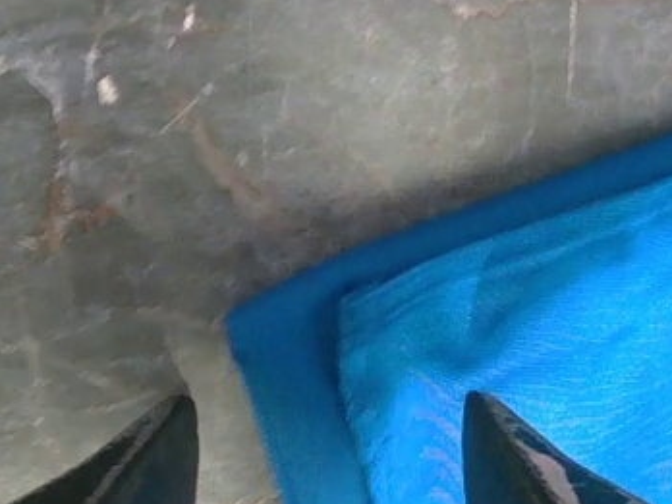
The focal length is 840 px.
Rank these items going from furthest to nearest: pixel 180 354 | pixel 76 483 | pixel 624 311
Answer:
pixel 624 311 > pixel 180 354 > pixel 76 483

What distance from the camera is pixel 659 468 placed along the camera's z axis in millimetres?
188

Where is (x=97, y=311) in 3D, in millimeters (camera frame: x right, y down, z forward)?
(-39, 10, 136)

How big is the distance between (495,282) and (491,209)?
0.01 m

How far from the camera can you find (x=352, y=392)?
15.2cm

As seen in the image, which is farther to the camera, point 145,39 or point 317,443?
point 317,443

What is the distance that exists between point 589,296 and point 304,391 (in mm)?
59

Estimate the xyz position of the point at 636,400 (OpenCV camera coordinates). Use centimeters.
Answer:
(6.5, 3.2, 17.9)

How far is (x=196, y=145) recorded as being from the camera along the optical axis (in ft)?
0.43

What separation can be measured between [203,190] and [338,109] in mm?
26

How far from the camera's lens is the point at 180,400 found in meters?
0.14

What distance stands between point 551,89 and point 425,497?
0.08 metres

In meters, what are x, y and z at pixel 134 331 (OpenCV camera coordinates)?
(-0.034, 0.013, 0.140)

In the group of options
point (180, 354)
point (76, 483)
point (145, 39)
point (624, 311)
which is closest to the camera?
point (76, 483)

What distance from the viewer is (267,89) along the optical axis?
5.24 inches

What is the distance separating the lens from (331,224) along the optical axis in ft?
0.48

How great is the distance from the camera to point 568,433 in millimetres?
175

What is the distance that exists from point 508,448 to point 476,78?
6.5 centimetres

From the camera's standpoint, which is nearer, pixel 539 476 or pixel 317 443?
pixel 539 476

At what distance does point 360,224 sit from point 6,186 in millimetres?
59

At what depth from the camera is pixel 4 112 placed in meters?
0.12

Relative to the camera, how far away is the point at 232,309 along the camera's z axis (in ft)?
0.48

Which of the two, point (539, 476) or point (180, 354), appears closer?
point (539, 476)
